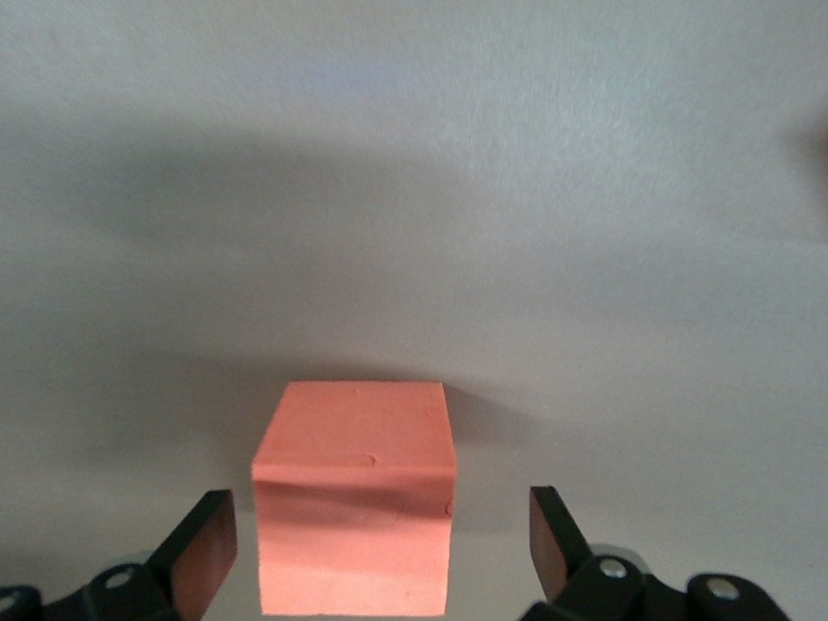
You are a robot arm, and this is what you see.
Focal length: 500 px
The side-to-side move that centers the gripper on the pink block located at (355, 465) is 0.8 cm left.
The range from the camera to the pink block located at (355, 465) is 14.7 cm.
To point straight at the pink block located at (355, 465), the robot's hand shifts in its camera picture up.
